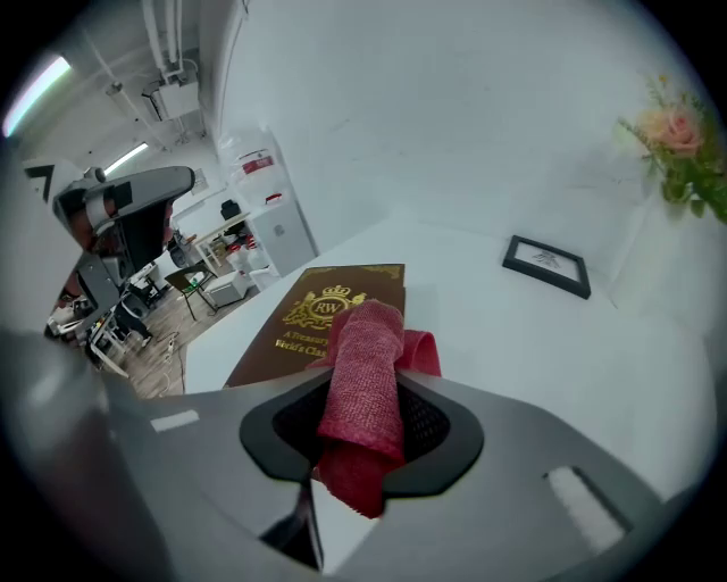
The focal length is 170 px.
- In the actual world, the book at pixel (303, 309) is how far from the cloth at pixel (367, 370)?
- 0.128 metres.
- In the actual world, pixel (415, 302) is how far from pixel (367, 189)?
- 0.426 metres.
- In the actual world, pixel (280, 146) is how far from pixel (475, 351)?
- 1.129 metres.
